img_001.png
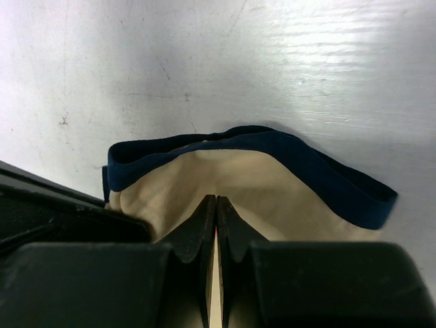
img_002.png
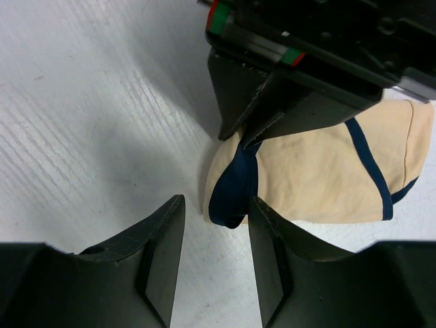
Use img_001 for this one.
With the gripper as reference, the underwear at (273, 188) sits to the right.
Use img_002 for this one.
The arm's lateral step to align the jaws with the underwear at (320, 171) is 7.3 cm right.
